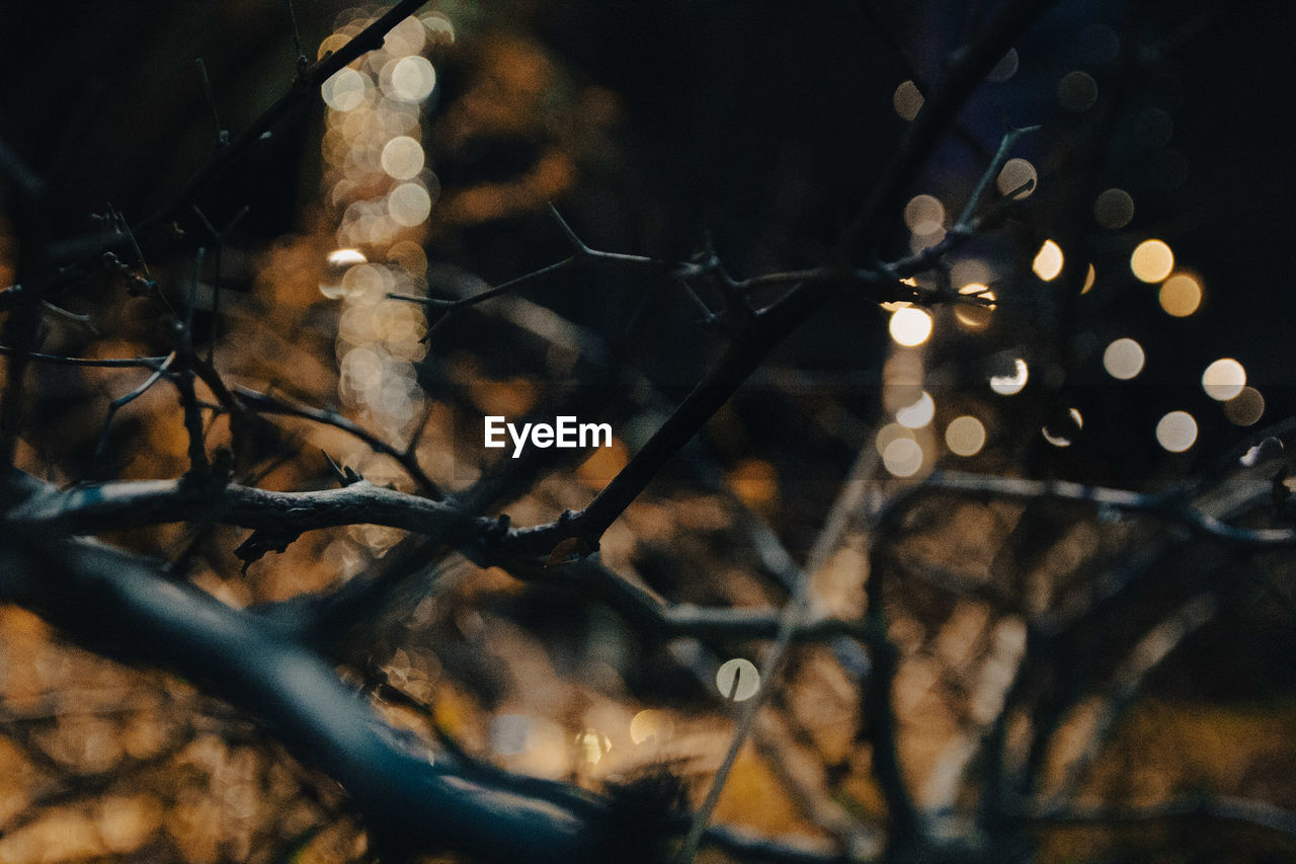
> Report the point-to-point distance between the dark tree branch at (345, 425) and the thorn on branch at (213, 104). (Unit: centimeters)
Around 17.2 cm.
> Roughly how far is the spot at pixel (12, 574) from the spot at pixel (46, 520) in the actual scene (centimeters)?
Around 2.5 cm.
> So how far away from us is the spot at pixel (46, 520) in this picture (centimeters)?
Around 34.3 cm.
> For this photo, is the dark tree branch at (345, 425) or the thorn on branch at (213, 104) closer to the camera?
The thorn on branch.
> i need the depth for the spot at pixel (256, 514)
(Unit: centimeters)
Around 36.1 cm.
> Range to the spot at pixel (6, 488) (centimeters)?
Around 36.4 cm.
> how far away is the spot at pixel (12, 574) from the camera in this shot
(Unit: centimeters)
Around 33.9 cm.
